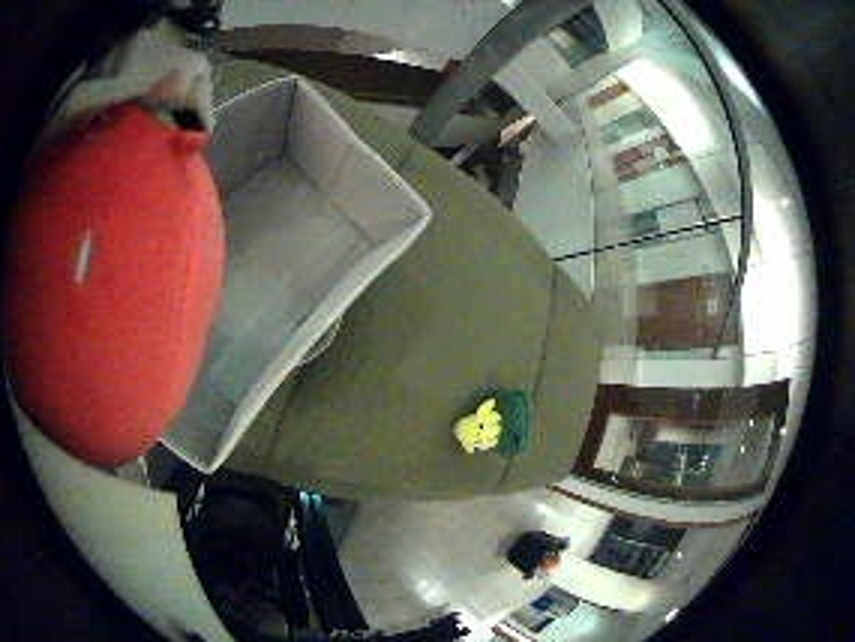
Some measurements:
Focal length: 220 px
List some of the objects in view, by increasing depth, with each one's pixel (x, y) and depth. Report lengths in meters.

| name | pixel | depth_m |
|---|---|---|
| gray fabric storage box | [313, 217] | 0.312 |
| yellow and green toy | [505, 421] | 0.374 |

